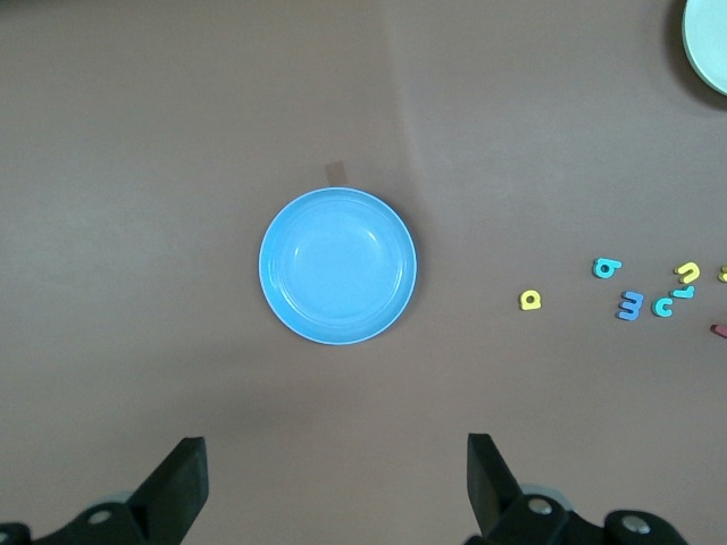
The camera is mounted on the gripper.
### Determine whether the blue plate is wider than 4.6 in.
yes

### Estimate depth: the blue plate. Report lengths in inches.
~22.4 in

